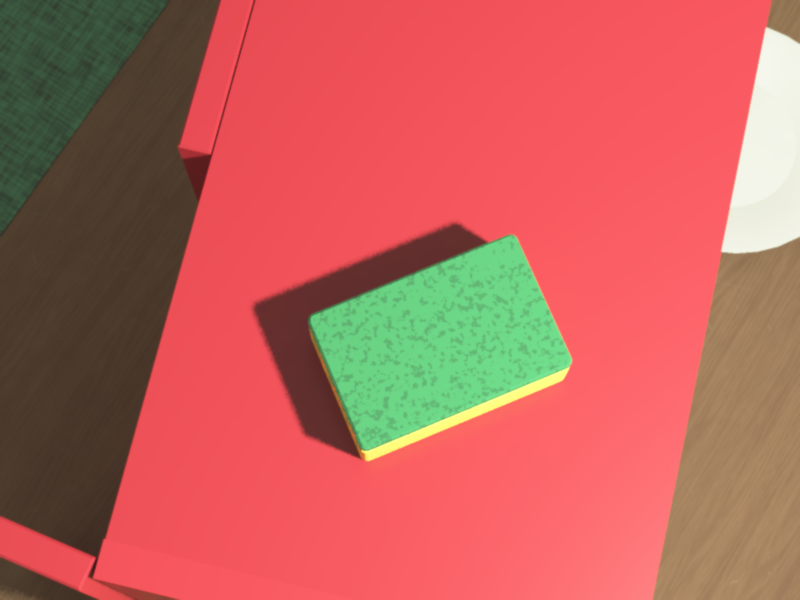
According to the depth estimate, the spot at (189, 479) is 663mm from the camera.
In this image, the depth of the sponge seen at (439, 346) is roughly 645mm.
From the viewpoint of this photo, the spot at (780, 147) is 1368mm away.
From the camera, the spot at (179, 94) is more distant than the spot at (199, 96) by 678mm.
